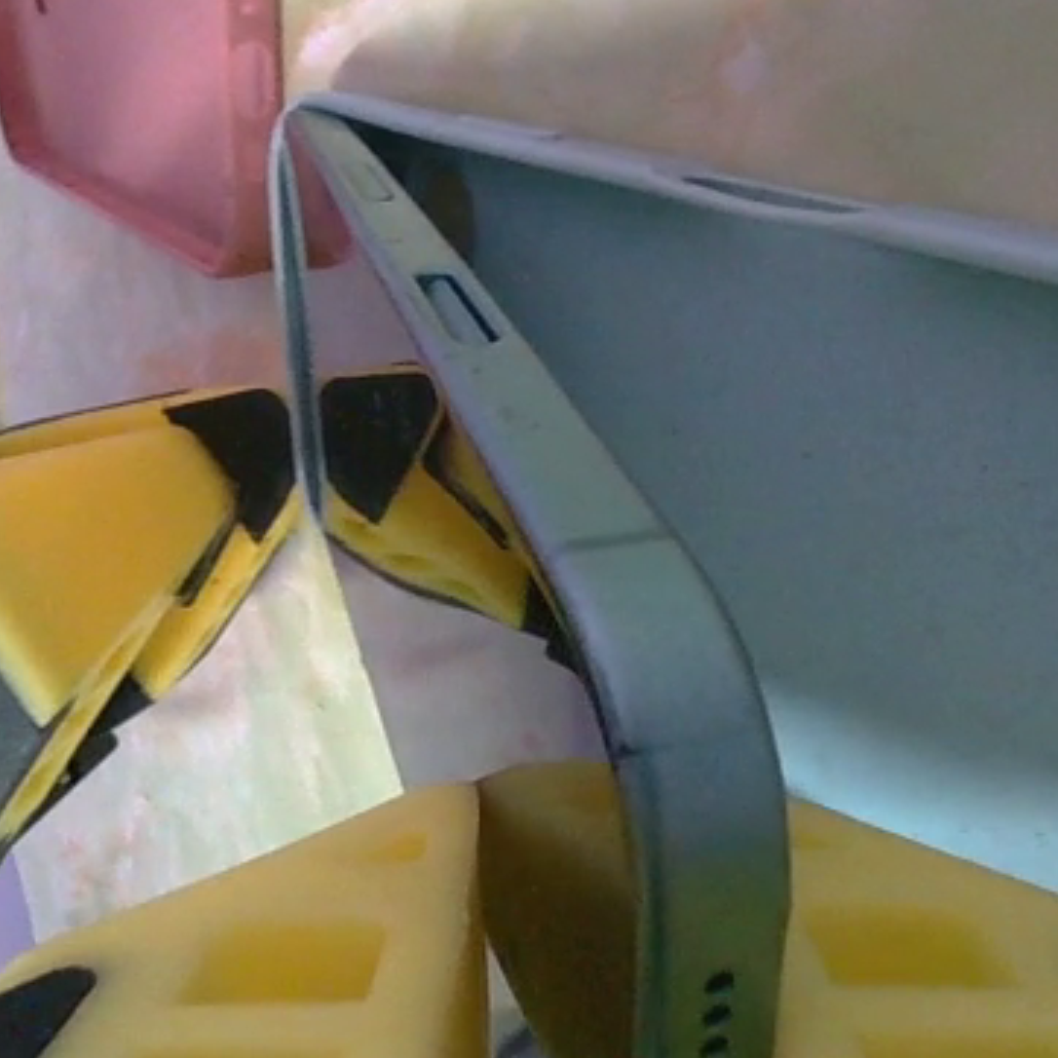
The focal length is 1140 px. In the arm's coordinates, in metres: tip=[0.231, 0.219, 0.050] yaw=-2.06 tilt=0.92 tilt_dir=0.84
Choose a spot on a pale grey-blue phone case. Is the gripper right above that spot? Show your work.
Pale grey-blue phone case: at (948, 448)
Going straight down, the gripper lands at: (897, 681)
Error right in the picture ≈ 0.005 m
Error up in the picture ≈ 0.027 m
Picture right, in the arm's axes = (cos(yaw), sin(yaw)) = (cos(-2.06), sin(-2.06)) = (-0.470, -0.883)
Picture up, in the arm's axes = (-sin(yaw), cos(yaw)) = (0.883, -0.470)
Move = error right × picture right + error up × picture up = 0.005 × (-0.470, -0.883) + 0.027 × (0.883, -0.470) = (0.021, -0.017) m
Goal = tip + move = (0.231, 0.219) + (0.021, -0.017) = (0.252, 0.202) m
Distance to move = √(0.021² + (-0.017)²) = 0.027 m
Lined up (within 0.02 m)? 0.027 ≥ 0.02, so no
